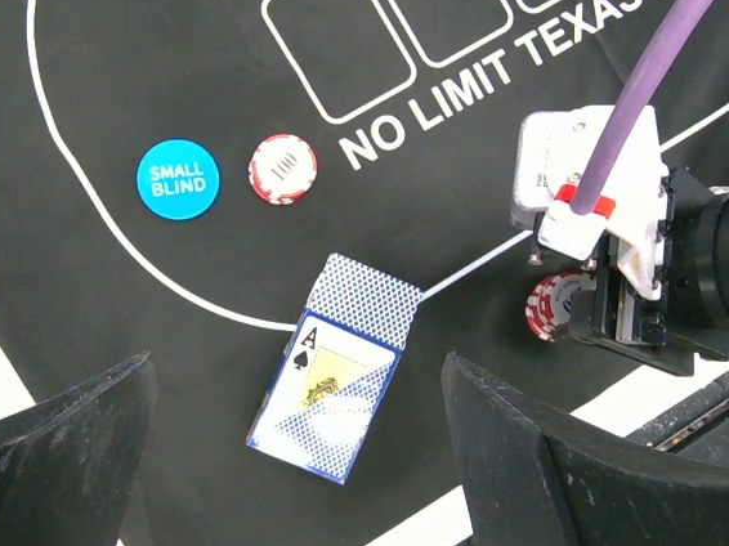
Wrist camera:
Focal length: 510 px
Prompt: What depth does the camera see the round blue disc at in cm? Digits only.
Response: 31.5

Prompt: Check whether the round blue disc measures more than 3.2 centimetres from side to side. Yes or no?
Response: yes

